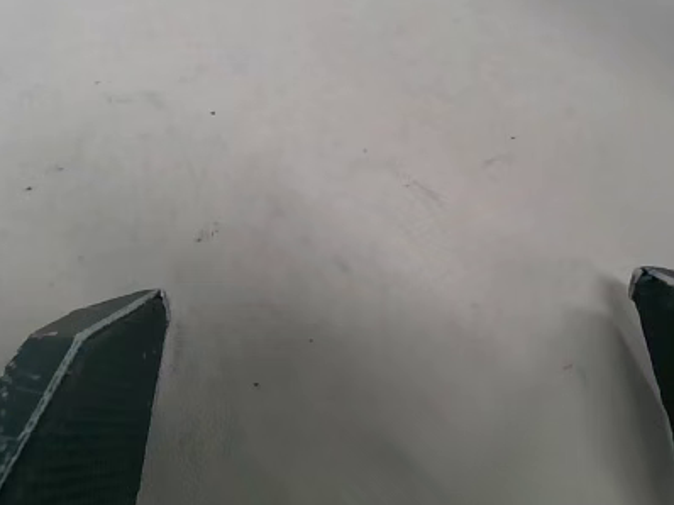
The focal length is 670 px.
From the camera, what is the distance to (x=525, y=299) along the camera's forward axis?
10.8cm

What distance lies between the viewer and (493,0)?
15.2cm

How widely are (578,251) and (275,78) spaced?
6.8 centimetres

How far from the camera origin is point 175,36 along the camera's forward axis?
0.144 metres

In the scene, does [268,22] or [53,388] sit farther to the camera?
[268,22]

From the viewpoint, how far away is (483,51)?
0.142m

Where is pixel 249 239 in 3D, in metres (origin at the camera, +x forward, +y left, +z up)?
(0.116, 0.015, 0.002)

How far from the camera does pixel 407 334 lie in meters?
0.105

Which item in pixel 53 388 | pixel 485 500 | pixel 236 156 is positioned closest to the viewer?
pixel 53 388

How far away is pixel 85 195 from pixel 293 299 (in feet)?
0.144

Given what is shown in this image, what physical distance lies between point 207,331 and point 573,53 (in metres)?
0.096

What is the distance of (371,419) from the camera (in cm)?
9.7

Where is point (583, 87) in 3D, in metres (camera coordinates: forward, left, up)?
(0.135, -0.050, 0.033)

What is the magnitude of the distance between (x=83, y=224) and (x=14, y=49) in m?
0.050

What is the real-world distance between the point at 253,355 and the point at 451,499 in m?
0.036

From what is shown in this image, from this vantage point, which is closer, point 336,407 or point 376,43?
point 336,407

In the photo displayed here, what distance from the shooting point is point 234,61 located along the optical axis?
14.0cm

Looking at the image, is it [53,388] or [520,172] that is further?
[520,172]

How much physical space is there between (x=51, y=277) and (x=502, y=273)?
75 mm

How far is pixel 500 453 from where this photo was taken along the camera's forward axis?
0.309 ft

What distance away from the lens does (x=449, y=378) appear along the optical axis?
0.330ft

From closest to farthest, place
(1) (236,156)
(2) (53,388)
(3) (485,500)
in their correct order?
(2) (53,388) < (3) (485,500) < (1) (236,156)

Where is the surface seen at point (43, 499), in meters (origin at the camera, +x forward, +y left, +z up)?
(0.063, 0.028, -0.024)
